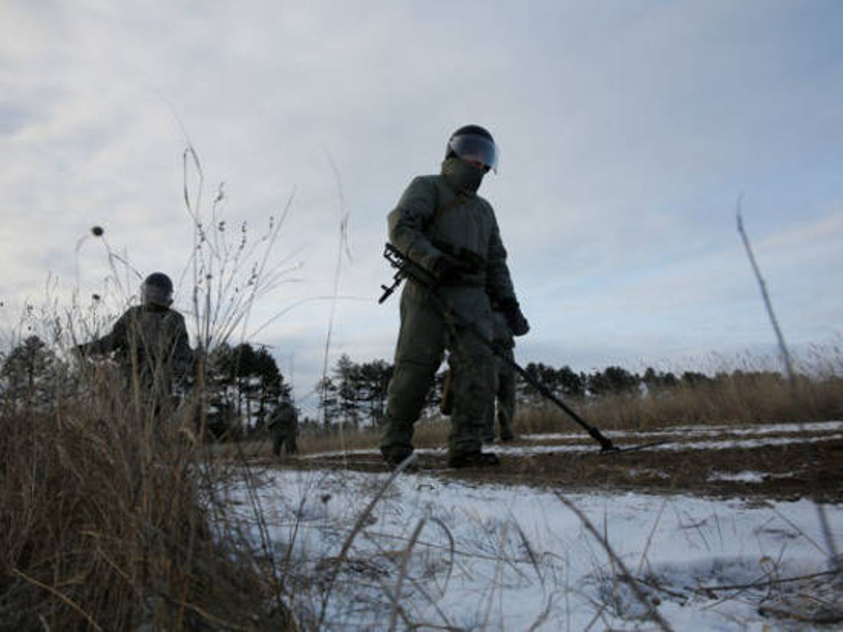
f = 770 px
### What's the actual width across the soldier wearing helmet in background located at (463, 286)?
About 0.62 metres.

### What's larger, the helmet located at (474, 146) or the soldier wearing helmet in background located at (463, 286)?
The soldier wearing helmet in background.

### Can you estimate how long the metal detector shaft located at (462, 321) is?
About 1.54 metres.

### In this picture, how far from the camera is the soldier wearing helmet in background located at (463, 286)?
About 4.10 metres.

### how far is it the metal detector shaft located at (462, 321) to the soldier wearing helmet in background located at (463, 286)
About 0.30 metres.

